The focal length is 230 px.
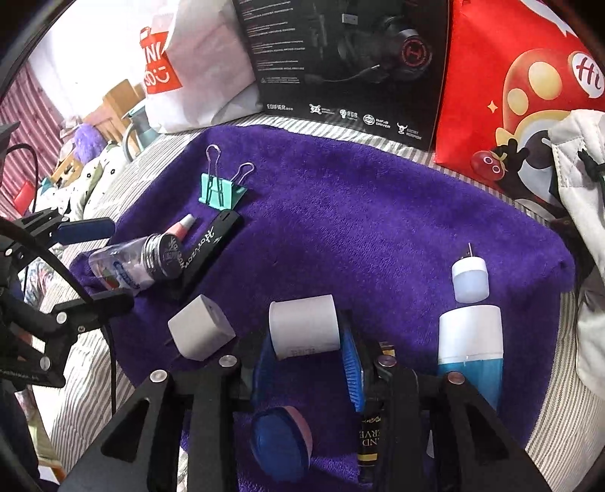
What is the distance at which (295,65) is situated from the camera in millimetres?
181

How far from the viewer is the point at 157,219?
185 mm

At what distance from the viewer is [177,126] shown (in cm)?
26.8

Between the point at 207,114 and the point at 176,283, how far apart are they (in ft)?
0.77

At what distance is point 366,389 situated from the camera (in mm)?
68

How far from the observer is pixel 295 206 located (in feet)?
0.57

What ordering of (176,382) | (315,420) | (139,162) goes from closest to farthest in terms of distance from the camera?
(176,382), (315,420), (139,162)

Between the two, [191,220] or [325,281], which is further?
[191,220]

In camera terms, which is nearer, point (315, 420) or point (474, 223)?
point (315, 420)

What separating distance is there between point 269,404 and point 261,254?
97 mm

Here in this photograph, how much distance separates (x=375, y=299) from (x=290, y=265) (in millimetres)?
57

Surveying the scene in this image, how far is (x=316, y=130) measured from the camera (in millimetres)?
231

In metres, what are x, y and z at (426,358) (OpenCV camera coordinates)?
(0.066, 0.056, 0.108)

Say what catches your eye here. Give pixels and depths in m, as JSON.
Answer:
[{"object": "charger cube", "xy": [200, 328], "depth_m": 0.112}, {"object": "white cylinder", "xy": [304, 326], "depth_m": 0.101}]

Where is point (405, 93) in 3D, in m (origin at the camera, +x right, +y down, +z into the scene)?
(0.086, -0.144, 0.154)

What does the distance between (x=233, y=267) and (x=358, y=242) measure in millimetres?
86

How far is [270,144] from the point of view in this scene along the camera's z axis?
0.592ft

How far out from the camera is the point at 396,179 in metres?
0.14
